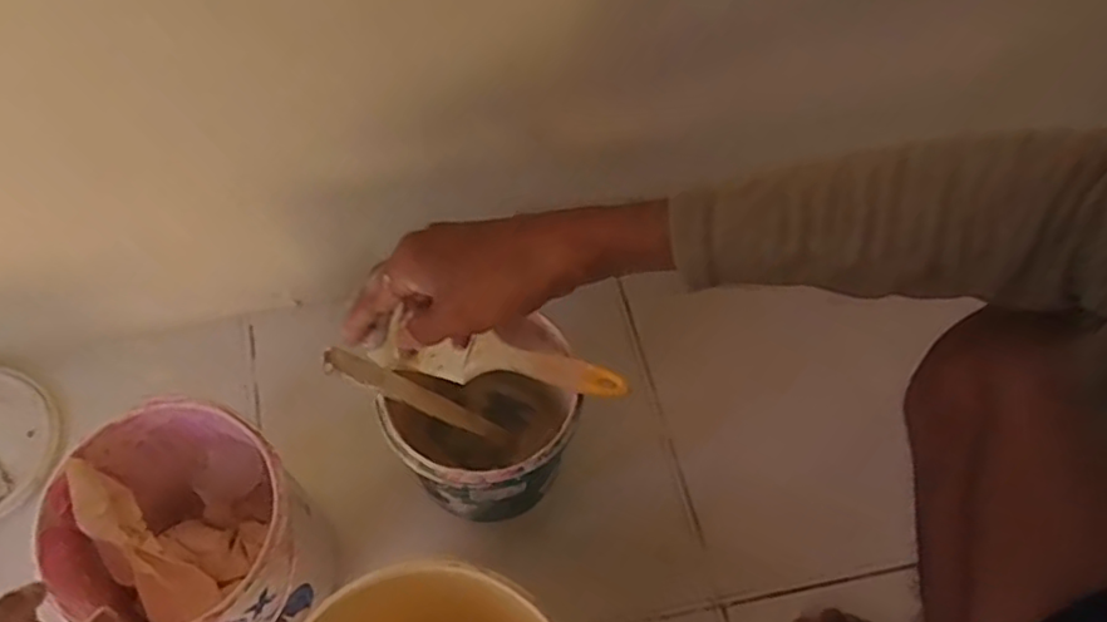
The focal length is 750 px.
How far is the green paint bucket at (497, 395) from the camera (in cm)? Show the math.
Edge pixels: (388, 443), (569, 346)
Actual size ≈ 18.6 cm
Size in the image = √((569 - 388)² + (443 - 346)²) = 205 px
Depth = focal length · actual size / size in the image = 750 · 18.6 / 205 = 68.0 cm
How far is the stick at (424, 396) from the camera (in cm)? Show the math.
Edge pixels: (325, 352), (508, 441)
Actual size ≈ 17.0 cm
Size in the image = √((508 - 325)² + (441 - 352)²) = 203 px
Depth = focal length · actual size / size in the image = 750 · 17.0 / 203 = 62.8 cm
